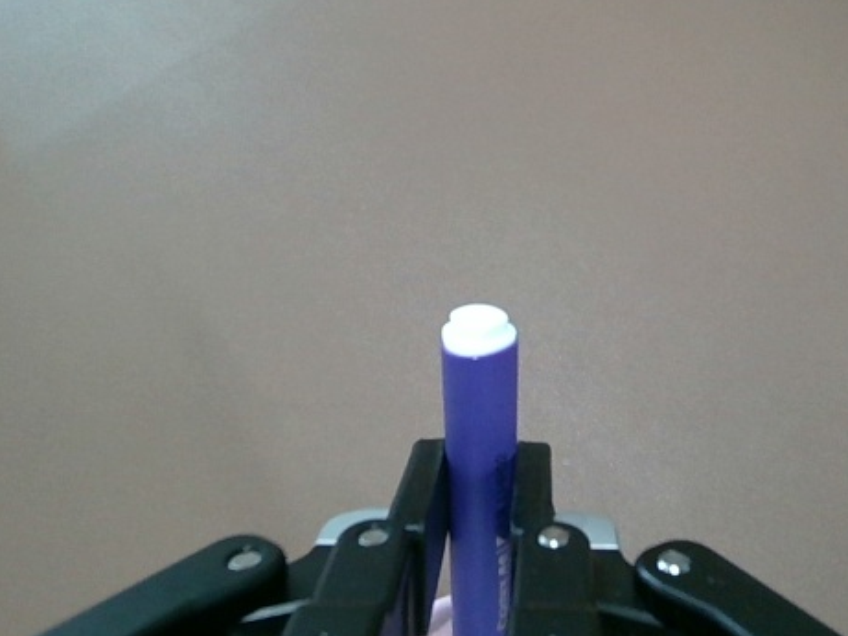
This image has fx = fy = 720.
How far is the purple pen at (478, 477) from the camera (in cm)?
15.3
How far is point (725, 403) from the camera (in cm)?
30.9
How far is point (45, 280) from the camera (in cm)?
34.3
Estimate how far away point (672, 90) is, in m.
0.403
